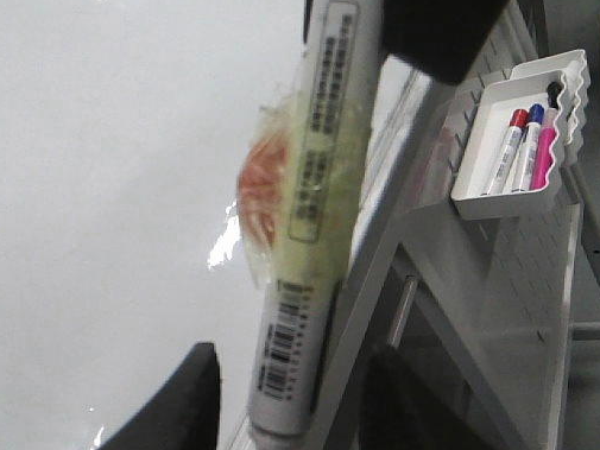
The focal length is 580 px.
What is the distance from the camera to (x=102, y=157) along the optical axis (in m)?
0.30

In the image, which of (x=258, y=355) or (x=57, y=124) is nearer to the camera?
(x=258, y=355)

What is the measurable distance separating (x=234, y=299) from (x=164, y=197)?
2.59 inches

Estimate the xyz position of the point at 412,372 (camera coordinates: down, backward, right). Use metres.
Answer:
(0.026, -0.104, 0.020)

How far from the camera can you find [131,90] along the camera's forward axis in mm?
331

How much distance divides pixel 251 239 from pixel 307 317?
3.0 centimetres

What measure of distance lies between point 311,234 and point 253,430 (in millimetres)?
38

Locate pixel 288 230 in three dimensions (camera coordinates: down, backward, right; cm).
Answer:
(0.1, -11.0, -0.2)

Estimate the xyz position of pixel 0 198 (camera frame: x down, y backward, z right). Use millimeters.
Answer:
(-12, -270, -138)

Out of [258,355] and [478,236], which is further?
[478,236]

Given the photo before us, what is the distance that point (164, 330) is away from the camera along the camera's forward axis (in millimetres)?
269

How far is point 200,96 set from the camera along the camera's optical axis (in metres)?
0.35

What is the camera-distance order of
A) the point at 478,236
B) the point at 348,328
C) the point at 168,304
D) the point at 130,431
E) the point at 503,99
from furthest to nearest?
1. the point at 503,99
2. the point at 478,236
3. the point at 348,328
4. the point at 168,304
5. the point at 130,431

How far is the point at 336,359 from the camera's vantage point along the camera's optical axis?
328 mm

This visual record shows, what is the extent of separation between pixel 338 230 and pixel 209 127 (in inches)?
9.65

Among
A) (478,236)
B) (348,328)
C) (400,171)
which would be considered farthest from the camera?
(478,236)

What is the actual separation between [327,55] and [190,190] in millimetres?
218

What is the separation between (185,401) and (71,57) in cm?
28.2

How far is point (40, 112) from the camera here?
0.987ft

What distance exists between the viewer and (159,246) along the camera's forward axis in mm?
290

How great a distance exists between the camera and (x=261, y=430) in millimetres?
109

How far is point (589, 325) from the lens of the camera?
3.789ft

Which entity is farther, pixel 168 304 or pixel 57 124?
pixel 57 124
